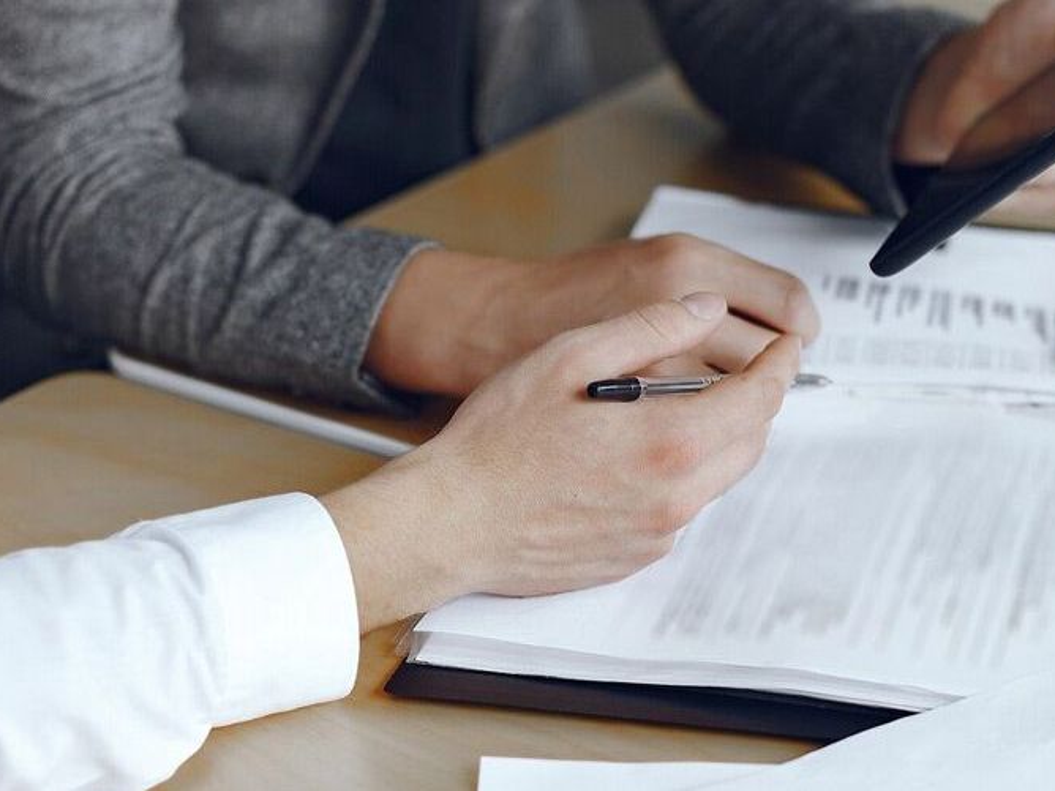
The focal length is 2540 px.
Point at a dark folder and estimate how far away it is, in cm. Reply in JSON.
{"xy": [679, 698], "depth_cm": 85.9}
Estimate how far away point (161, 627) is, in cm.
83.4
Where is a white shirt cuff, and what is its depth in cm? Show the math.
Position in the image: (274, 602)
Edge pixels: (244, 502), (304, 704)
Span in pixels = sqrt((304 - 244)^2 + (704 - 502)^2) = 211 px
Real span: about 7.1 cm
Distance from the camera = focal length * real span / span in pixels = 2540 * 7.1 / 211 = 85.5 cm
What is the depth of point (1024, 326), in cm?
108.8
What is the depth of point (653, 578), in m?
0.915
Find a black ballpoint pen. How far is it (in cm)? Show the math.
Position in the image: (676, 387)
Edge pixels: (588, 390), (829, 379)
Span in pixels = sqrt((829 - 588)^2 + (390 - 379)^2) = 241 px
Real span: about 8.7 cm
Distance from the camera = focal length * real span / span in pixels = 2540 * 8.7 / 241 = 91.7 cm
